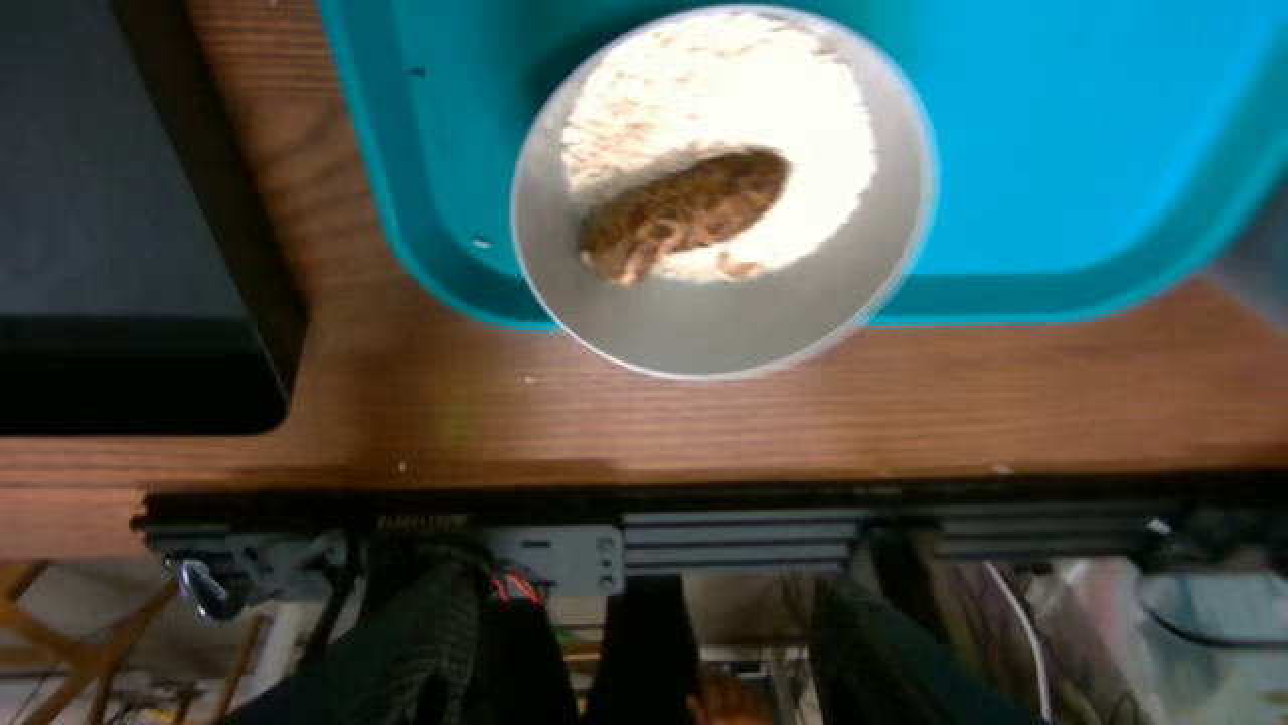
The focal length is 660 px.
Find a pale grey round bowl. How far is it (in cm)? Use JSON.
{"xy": [687, 331], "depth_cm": 23.5}
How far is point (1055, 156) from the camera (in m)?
0.23
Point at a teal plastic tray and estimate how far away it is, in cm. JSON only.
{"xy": [1107, 101], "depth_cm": 21.5}
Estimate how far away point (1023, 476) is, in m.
0.36
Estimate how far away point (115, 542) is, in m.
0.37
